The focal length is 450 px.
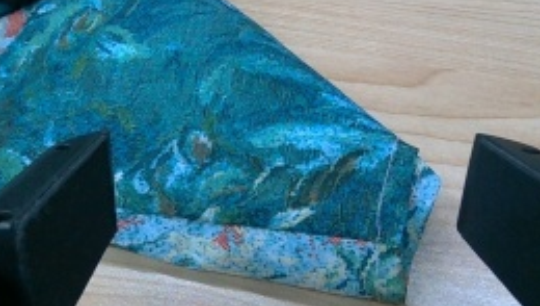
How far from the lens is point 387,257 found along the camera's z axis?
0.114 metres

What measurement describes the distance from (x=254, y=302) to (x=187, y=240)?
0.080 feet

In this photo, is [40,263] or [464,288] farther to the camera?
[464,288]

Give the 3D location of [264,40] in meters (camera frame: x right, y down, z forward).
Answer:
(-0.002, -0.038, 0.151)

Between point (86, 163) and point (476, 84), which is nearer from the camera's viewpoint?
point (86, 163)

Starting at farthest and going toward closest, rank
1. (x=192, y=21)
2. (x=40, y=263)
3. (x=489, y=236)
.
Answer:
(x=192, y=21), (x=489, y=236), (x=40, y=263)

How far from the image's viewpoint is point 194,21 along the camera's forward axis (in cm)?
15.1

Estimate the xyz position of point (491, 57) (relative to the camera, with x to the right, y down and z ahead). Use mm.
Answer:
(85, -37, 178)

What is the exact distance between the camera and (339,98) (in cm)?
13.6

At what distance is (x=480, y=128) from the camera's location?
15.6cm

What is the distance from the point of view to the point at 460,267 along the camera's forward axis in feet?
0.412

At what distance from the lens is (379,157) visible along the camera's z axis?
0.125 meters

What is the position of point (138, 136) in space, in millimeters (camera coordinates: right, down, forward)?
(-40, -5, 135)

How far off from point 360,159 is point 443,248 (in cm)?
3.4

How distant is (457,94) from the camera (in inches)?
6.55

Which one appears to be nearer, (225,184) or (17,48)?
(225,184)

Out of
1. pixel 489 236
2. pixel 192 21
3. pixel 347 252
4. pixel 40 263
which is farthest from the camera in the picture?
pixel 192 21

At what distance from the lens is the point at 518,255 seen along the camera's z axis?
8.5cm

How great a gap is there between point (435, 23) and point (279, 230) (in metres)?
0.124

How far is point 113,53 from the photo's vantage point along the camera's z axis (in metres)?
0.144

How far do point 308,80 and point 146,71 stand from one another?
0.051 meters

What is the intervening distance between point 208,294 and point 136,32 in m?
0.088
